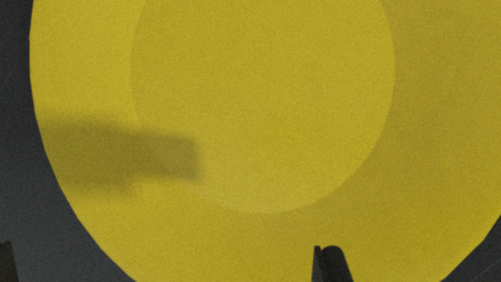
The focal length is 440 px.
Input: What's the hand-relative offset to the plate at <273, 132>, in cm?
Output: Right: 3.2 cm / up: 1.4 cm / forward: 6.8 cm.
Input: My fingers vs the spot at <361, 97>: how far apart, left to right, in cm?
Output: Right: 6.2 cm.
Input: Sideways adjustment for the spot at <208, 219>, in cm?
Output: Right: 0.5 cm.
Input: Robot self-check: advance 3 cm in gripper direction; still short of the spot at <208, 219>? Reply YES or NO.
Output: YES.
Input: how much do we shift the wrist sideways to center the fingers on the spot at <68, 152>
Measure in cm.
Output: Left: 5.9 cm.
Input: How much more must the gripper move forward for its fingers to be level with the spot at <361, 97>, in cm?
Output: 5.8 cm.
